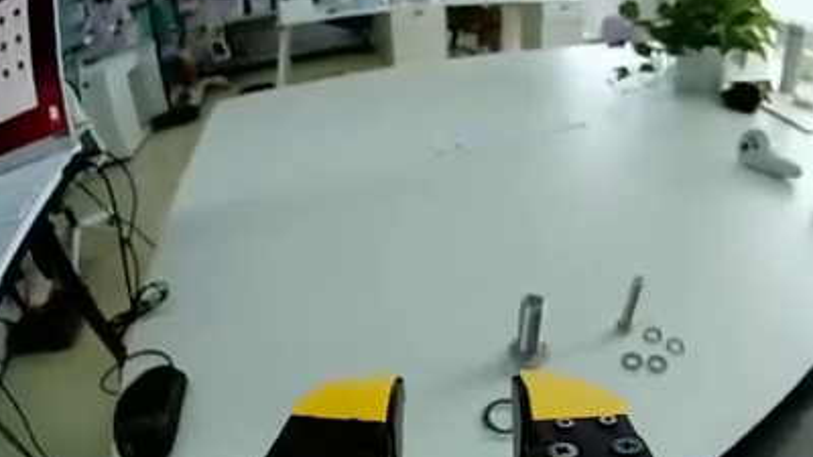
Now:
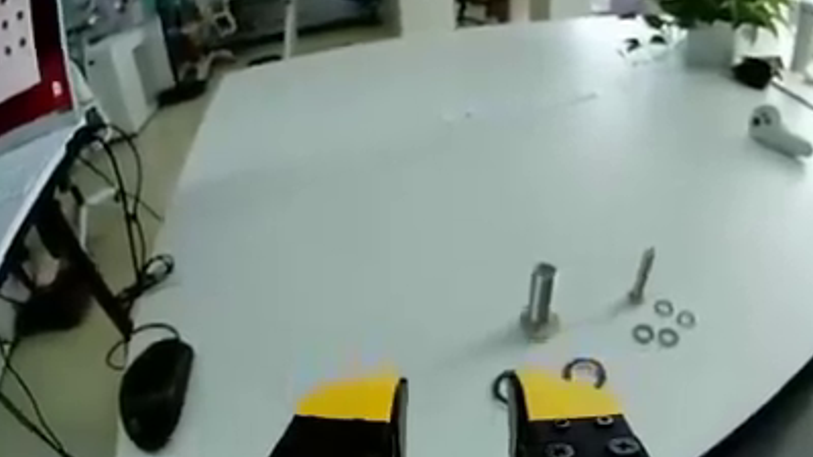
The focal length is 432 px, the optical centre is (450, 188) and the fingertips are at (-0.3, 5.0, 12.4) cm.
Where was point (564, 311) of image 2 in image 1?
[552, 341]
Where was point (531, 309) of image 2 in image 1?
[520, 340]
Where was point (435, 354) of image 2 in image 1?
[428, 376]
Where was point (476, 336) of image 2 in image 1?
[467, 362]
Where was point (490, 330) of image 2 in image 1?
[480, 358]
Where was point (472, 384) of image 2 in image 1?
[464, 411]
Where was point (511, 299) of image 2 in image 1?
[501, 330]
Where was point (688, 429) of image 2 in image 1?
[678, 452]
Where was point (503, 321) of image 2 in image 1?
[492, 351]
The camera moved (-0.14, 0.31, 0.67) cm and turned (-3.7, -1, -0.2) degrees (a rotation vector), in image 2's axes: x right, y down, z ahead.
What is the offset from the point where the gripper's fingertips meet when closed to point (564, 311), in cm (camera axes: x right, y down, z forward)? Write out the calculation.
Match in image 1: (552, 341)
Lens distortion: small
Without the rotation = (552, 341) rotated by (3.7, 1, 0.2) degrees = (557, 311)
Parallax in x = 557 - 564 = -7 px, too small to triangulate
Depth by eye ≈ 35.8 cm
Right of the camera ≈ 9.9 cm
Down from the camera ≈ 10.8 cm
Offset = (right, down, depth) - fingertips = (9.9, 10.8, 35.8) - (-0.3, 5.0, 12.4) = (10.2, 5.8, 23.4) cm
Would closing now pinch that exact spot? no
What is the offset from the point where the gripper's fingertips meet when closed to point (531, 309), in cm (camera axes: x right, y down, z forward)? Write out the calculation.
Match in image 1: (520, 340)
Lens distortion: small
Without the rotation = (520, 340) rotated by (3.7, 1, 0.2) degrees = (526, 310)
Parallax in x = 526 - 531 = -5 px, too small to triangulate
Depth by eye ≈ 32.8 cm
Right of the camera ≈ 6.4 cm
Down from the camera ≈ 9.6 cm
Offset = (right, down, depth) - fingertips = (6.4, 9.6, 32.8) - (-0.3, 5.0, 12.4) = (6.7, 4.6, 20.4) cm
Would closing now pinch that exact spot? no
